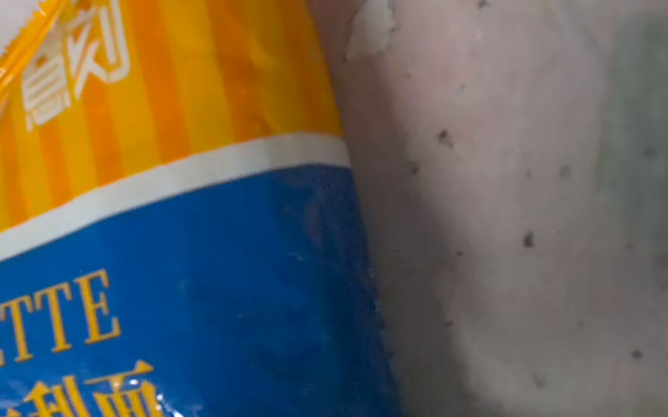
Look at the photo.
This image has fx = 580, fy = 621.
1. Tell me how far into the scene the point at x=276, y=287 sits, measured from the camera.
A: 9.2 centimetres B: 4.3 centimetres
A
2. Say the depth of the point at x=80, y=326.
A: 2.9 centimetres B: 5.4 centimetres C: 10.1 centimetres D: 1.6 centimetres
C
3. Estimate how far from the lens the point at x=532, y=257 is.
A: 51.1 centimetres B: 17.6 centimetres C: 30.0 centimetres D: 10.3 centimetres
D
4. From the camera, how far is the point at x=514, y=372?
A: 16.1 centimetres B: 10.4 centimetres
B
